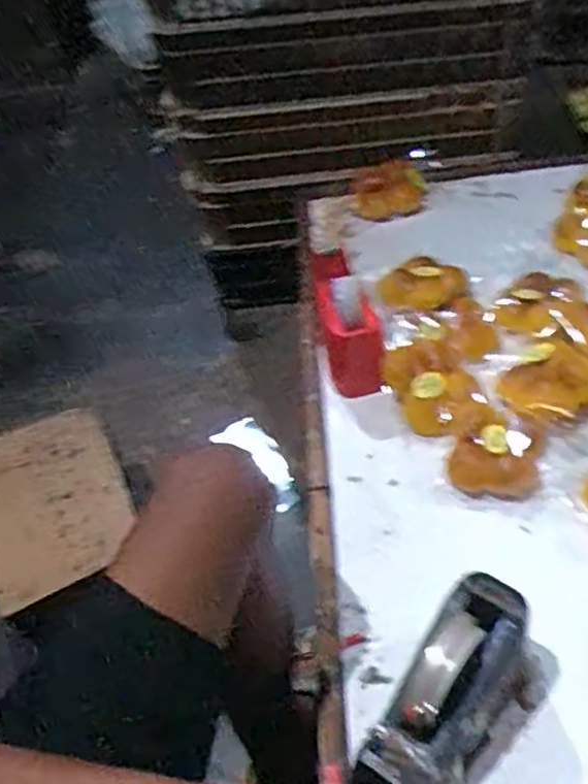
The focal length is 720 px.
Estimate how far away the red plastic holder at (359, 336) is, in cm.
97.0
